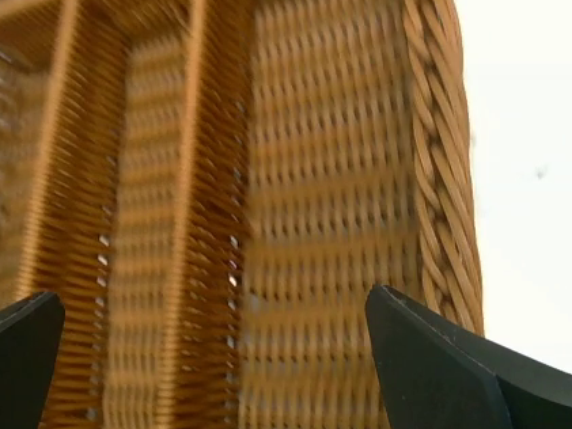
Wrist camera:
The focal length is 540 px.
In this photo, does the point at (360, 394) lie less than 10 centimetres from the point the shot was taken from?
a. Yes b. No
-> b.
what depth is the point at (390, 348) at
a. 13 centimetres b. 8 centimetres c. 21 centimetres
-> a.
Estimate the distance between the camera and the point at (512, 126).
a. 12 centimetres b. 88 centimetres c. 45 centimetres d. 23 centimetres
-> d.
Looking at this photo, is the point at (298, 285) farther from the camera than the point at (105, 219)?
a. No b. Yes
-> a.
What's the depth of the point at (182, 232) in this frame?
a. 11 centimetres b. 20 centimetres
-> b.
